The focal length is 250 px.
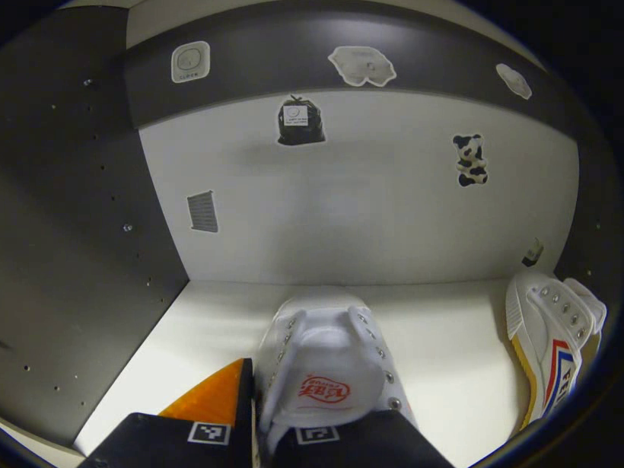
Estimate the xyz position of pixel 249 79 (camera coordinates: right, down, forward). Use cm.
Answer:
(-3.8, -13.2, 14.3)

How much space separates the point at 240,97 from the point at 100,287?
197 millimetres

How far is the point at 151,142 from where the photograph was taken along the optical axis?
16.9 centimetres

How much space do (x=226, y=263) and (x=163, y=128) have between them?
168 millimetres

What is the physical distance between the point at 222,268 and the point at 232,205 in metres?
0.088

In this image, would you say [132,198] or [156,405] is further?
[132,198]

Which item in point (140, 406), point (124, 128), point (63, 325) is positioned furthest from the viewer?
point (124, 128)

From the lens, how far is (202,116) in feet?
0.520

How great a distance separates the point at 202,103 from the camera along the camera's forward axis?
15.3 cm

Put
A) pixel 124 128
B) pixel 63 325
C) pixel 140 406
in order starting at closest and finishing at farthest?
pixel 63 325
pixel 140 406
pixel 124 128

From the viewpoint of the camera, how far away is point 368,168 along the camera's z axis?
0.180 metres

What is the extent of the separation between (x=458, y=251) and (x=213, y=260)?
0.842 ft

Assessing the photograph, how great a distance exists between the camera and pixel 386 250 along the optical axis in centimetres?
22.1

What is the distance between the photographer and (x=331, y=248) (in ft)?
0.734

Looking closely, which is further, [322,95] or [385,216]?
[385,216]

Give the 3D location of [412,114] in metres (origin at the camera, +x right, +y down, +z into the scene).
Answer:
(0.080, -0.100, 0.152)

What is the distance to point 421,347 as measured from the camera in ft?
0.602

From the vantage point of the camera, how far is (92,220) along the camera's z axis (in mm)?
122

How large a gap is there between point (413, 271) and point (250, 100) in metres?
0.227

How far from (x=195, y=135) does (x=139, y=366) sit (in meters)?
0.243

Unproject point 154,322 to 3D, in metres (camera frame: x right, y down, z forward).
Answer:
(-0.151, 0.100, 0.188)

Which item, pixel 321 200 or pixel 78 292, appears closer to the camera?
pixel 78 292

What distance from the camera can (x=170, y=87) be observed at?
0.142 meters
